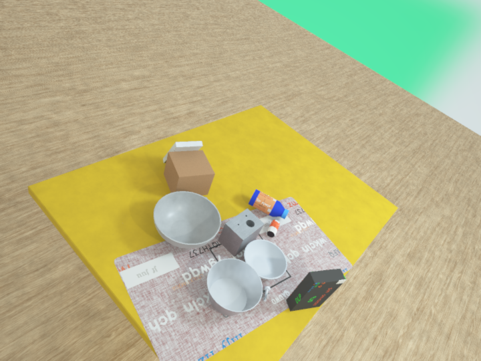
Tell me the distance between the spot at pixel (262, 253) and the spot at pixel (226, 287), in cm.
14.9
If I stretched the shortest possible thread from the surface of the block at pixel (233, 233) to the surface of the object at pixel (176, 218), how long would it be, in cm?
0.9
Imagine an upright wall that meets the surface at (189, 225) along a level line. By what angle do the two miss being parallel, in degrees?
89
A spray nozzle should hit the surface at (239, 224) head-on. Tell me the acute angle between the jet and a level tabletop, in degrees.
90
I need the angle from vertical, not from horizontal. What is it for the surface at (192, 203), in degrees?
31
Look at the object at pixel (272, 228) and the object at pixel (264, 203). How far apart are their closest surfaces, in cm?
1.6
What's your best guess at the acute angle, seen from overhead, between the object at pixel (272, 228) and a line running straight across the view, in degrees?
67
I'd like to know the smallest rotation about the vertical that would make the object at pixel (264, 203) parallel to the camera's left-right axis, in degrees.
23
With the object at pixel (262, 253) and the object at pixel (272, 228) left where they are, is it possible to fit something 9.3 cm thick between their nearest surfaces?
no
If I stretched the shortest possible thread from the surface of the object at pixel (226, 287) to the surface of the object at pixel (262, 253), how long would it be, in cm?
1.9
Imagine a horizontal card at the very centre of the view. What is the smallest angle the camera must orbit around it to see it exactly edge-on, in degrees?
41
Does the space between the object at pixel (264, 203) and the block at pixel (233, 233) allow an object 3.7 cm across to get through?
yes
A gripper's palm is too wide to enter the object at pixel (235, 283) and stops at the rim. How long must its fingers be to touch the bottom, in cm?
5.8
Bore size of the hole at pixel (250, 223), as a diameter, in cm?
2.4
